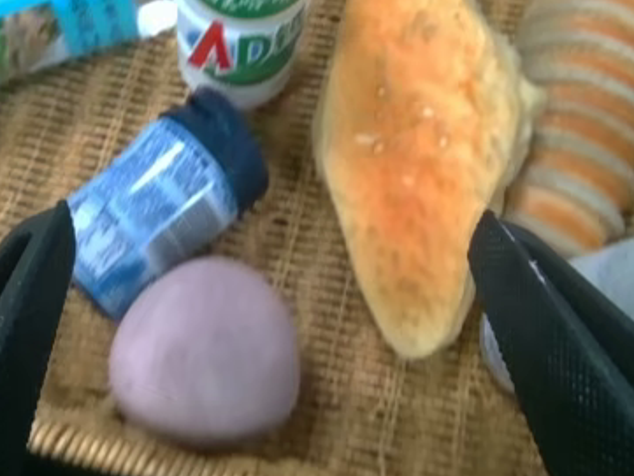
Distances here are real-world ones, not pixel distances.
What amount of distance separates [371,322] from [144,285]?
98 millimetres

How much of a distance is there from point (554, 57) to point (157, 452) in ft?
0.707

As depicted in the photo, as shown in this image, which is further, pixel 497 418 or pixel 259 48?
pixel 497 418

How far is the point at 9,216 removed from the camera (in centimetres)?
22.3

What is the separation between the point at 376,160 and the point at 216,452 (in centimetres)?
11.4

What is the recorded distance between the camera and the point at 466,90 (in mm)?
206

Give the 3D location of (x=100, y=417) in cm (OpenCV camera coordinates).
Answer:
(-8.0, 6.6, 20.0)

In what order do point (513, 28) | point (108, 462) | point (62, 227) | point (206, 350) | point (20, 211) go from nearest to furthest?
point (62, 227) → point (108, 462) → point (206, 350) → point (20, 211) → point (513, 28)

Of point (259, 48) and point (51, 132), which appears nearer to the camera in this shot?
point (259, 48)

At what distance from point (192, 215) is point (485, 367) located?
0.137 metres

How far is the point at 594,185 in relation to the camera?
9.08 inches

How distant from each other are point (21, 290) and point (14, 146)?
0.170 m

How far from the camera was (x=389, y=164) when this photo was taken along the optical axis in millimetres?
210

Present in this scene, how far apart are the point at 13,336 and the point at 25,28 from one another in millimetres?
162

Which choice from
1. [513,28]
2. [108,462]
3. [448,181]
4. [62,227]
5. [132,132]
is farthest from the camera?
[513,28]

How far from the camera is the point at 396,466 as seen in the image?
0.746 ft

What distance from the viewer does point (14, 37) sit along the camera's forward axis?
0.205m

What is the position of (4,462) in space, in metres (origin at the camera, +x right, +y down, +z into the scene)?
(-0.050, 0.036, 0.084)

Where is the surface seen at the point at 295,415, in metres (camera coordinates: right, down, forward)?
(-0.009, 0.070, 0.225)

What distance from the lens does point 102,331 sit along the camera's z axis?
0.219m

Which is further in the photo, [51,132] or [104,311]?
[51,132]

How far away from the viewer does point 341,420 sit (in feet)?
0.748

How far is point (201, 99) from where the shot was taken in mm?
207
